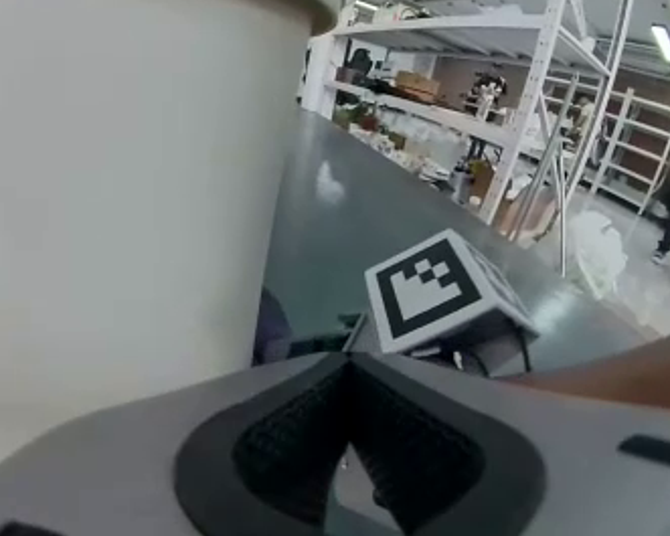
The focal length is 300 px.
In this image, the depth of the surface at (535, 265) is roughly 848 millimetres.
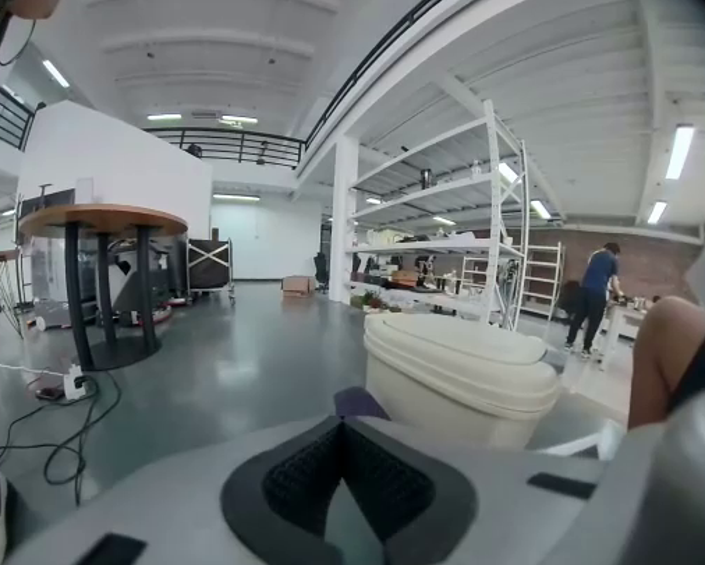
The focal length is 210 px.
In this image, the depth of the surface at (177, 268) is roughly 1959 millimetres.
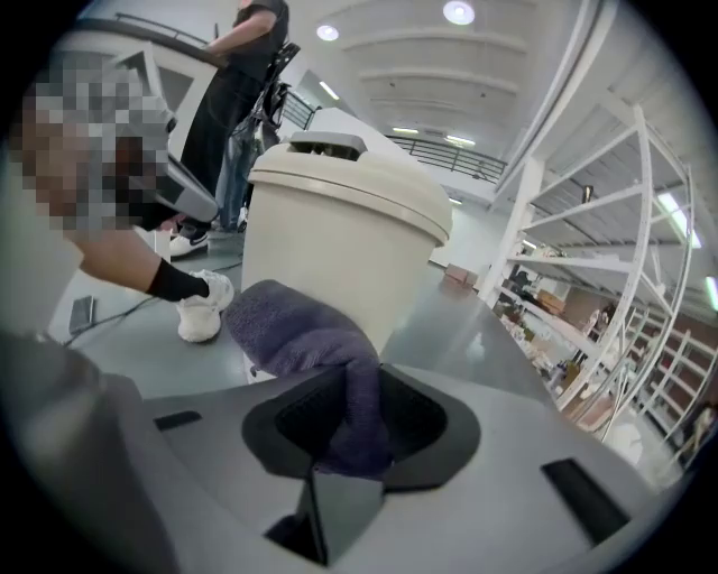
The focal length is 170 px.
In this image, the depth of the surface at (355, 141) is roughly 92 millimetres.
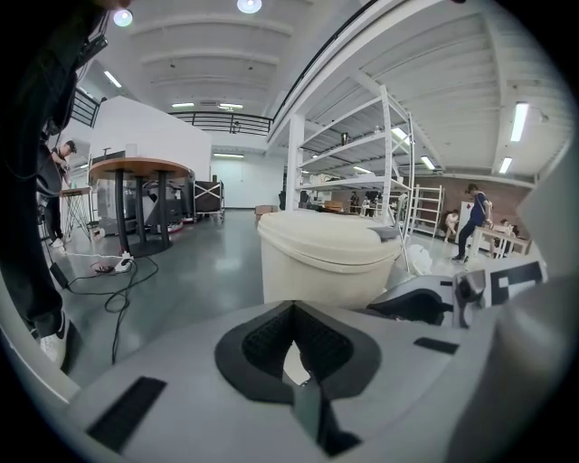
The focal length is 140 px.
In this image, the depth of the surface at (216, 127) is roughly 3710 millimetres.
